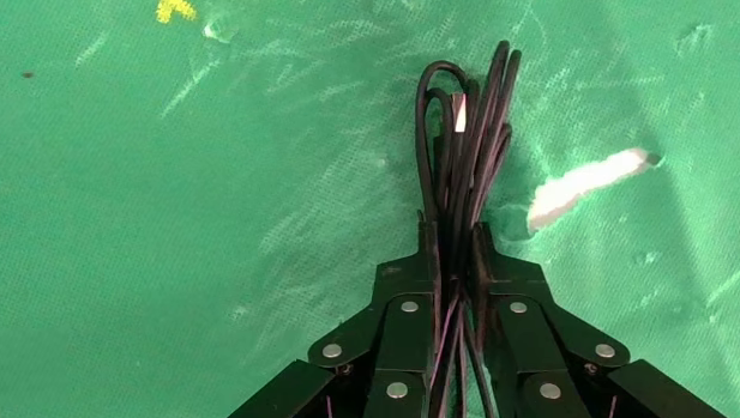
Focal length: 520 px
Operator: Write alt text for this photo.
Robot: A black gripper holds a bundle of dark cables above a worn green surface.
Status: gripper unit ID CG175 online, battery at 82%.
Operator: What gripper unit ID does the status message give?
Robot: The gripper unit ID is CG175.
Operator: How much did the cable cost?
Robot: I can't tell that from the photo.
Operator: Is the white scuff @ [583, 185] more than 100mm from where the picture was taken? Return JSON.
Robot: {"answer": true}
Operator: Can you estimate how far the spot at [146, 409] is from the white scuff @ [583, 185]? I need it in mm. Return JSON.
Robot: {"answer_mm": 158}
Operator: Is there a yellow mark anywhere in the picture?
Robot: Yes, near the top left.
